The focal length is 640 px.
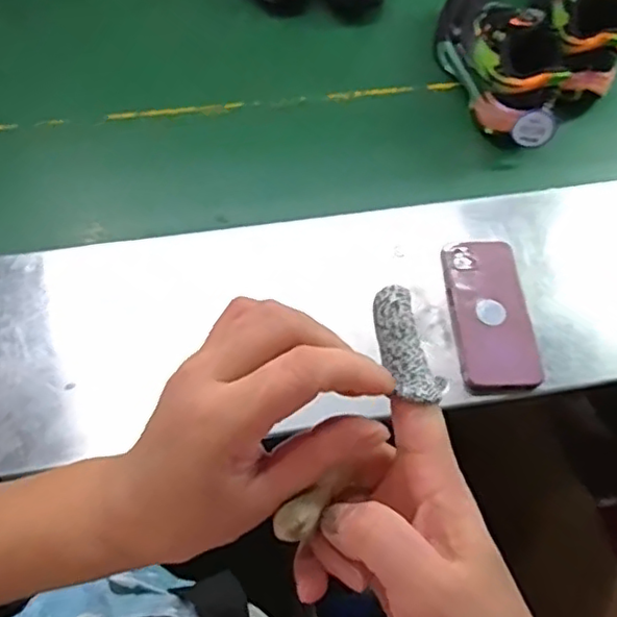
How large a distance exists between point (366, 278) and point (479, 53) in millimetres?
329

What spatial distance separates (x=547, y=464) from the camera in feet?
2.944

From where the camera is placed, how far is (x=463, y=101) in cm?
83.0

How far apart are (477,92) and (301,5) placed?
287 millimetres

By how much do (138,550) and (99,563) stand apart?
0.067 feet

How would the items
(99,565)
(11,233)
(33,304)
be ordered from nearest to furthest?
(99,565), (33,304), (11,233)

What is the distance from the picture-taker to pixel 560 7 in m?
0.822

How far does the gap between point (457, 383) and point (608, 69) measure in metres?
0.453

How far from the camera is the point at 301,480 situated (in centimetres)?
26.0

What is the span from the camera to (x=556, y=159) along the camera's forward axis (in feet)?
2.679

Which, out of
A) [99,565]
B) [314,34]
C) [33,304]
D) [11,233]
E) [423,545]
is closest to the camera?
[423,545]

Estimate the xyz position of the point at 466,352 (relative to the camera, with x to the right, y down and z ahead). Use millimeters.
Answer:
(156, 43, 659)

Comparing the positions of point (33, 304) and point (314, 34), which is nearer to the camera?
point (33, 304)

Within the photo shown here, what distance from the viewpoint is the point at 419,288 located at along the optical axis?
0.694 m

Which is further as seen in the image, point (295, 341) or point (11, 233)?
point (11, 233)

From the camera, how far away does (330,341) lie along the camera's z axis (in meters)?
0.255

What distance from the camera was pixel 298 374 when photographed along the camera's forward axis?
0.783ft

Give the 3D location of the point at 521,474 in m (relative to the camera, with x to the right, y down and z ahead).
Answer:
(0.285, 0.223, 0.909)

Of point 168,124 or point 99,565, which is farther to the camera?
point 168,124

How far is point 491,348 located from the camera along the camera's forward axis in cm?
66.3

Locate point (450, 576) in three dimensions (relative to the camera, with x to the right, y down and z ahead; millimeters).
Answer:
(48, 92, 231)

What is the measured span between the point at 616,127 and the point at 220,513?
783mm

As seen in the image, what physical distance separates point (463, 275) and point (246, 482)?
1.621 ft
